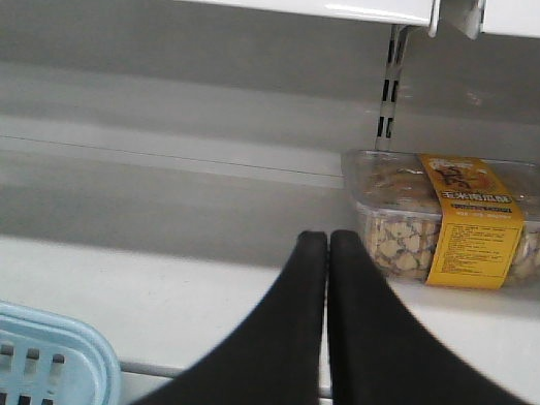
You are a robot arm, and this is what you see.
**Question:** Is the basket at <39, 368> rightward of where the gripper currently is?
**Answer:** No.

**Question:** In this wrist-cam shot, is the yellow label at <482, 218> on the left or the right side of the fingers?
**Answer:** right

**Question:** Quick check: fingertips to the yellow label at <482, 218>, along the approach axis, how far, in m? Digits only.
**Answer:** 0.30

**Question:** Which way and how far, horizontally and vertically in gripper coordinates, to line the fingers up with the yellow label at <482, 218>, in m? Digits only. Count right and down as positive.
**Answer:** 0.14, 0.16

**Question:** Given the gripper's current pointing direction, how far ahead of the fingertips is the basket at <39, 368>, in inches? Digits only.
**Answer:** 6

